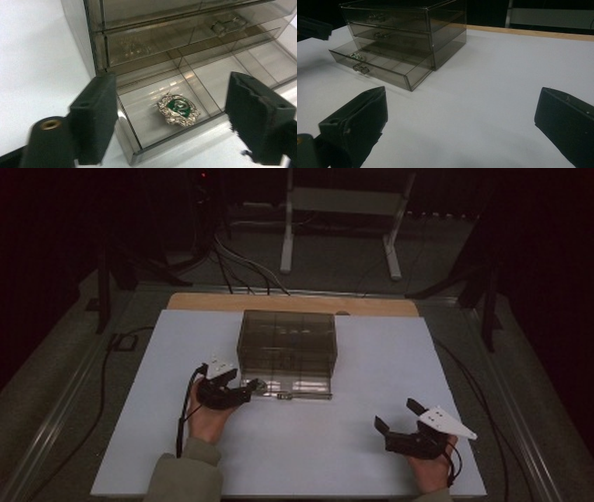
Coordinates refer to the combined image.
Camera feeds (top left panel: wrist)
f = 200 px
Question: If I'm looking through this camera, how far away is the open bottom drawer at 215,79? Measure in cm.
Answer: 19.8

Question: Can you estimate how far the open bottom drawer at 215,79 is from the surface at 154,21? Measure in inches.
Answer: 3.9

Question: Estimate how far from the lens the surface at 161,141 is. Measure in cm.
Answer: 12.5

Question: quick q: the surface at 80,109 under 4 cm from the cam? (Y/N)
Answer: N

